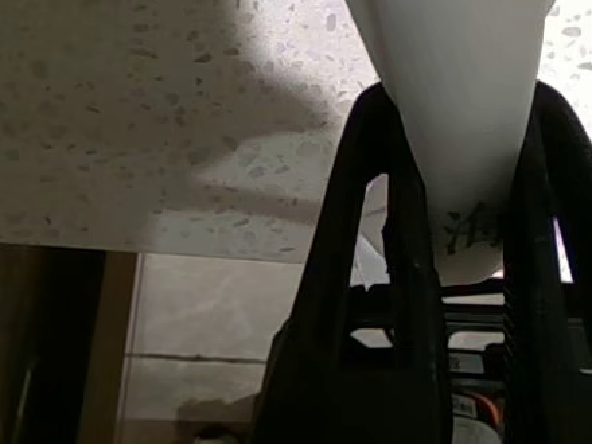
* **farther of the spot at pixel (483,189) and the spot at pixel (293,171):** The spot at pixel (293,171)
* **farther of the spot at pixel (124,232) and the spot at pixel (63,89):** The spot at pixel (124,232)
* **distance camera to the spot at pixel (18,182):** 23cm
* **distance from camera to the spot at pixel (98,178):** 23cm
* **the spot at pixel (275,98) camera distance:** 21cm
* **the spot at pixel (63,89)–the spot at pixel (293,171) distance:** 6cm
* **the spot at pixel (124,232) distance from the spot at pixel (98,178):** 2cm
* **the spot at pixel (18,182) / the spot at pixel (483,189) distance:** 15cm
